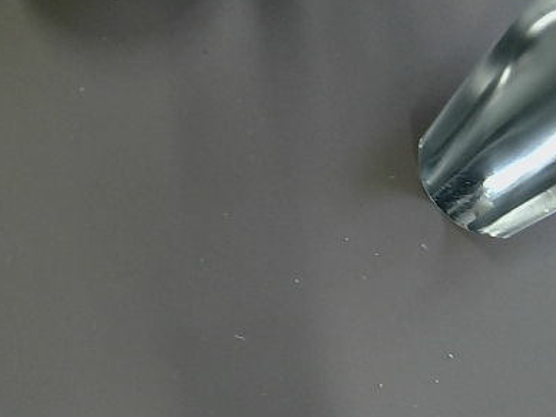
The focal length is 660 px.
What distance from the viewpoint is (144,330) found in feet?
1.28

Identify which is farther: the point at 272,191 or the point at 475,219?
the point at 272,191

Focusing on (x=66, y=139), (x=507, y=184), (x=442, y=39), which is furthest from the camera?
(x=66, y=139)

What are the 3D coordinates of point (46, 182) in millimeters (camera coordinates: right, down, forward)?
(-139, -15, 404)

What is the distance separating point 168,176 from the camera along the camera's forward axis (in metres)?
0.39

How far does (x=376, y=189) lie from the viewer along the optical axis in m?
0.38

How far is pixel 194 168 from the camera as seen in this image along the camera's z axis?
39.1 cm

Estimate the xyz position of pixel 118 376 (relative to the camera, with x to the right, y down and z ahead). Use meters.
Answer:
(-0.094, 0.099, 0.392)

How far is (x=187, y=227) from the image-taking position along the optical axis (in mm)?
390

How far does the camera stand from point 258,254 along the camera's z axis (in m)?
0.38

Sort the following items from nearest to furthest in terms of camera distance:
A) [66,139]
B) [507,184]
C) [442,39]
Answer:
[507,184] < [442,39] < [66,139]

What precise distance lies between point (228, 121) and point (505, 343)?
20.1cm

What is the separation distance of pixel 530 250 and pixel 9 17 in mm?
338

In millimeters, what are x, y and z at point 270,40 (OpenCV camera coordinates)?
(-4, -98, 389)

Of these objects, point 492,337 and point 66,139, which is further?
point 66,139

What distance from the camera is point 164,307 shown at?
39.0 cm

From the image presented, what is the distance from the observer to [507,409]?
0.36 m

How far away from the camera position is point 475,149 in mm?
351

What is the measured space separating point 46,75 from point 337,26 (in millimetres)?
177

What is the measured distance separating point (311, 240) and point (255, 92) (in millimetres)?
92

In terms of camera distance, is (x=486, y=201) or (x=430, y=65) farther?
(x=430, y=65)

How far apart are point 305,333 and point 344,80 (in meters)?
0.15

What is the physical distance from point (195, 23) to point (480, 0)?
0.17 m
